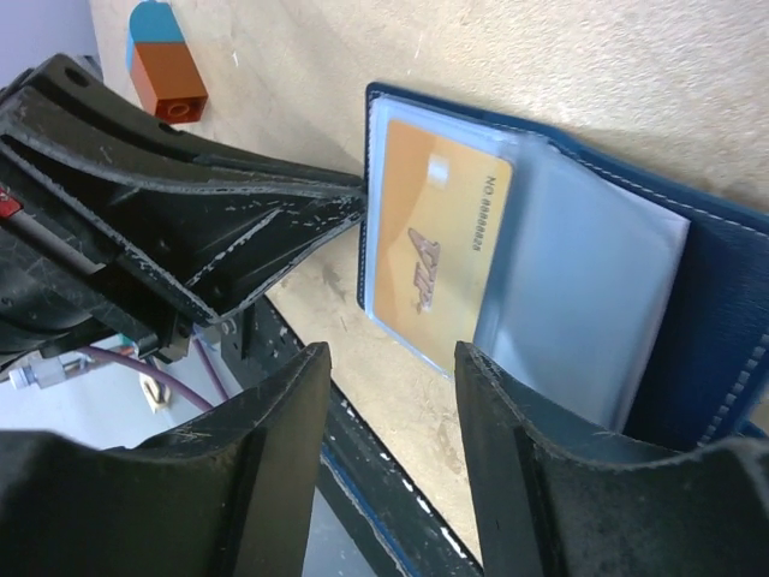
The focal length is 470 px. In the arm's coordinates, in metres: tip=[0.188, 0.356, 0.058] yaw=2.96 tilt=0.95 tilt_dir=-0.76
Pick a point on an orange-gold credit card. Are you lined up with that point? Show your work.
Orange-gold credit card: at (445, 189)
Spot straight below the gripper: (463, 320)
Offset right in the image ≈ -0.009 m
Offset up in the image ≈ 0.045 m
Image right, in the arm's axes = (cos(yaw), sin(yaw)) = (cos(2.96), sin(2.96)) = (-0.984, 0.181)
Image up, in the arm's axes = (-sin(yaw), cos(yaw)) = (-0.181, -0.984)
Move = offset right × image right + offset up × image up = -0.009 × (-0.984, 0.181) + 0.045 × (-0.181, -0.984) = (0.001, -0.046) m
Goal = tip + move = (0.188, 0.356) + (0.001, -0.046) = (0.189, 0.310) m
Length of the move = √(0.001² + (-0.046)²) = 0.046 m
Lined up (within 0.02 m)? 0.046 ≥ 0.02, so no
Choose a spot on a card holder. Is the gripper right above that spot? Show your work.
Card holder: at (703, 379)
Spot straight below the gripper: (463, 320)
Offset right in the image ≈ 0.074 m
Offset up in the image ≈ 0.008 m (measured in the arm's xy plane; from this camera angle, the point appears below the landing spot)
Image right, in the arm's axes = (cos(yaw), sin(yaw)) = (cos(2.96), sin(2.96)) = (-0.984, 0.181)
Image up, in the arm's axes = (-sin(yaw), cos(yaw)) = (-0.181, -0.984)
Move = offset right × image right + offset up × image up = 0.074 × (-0.984, 0.181) + 0.008 × (-0.181, -0.984) = (-0.074, 0.006) m
Goal = tip + move = (0.188, 0.356) + (-0.074, 0.006) = (0.114, 0.362) m
Length of the move = √((-0.074)² + 0.006²) = 0.074 m
Lined up (within 0.02 m)? 0.074 ≥ 0.02, so no
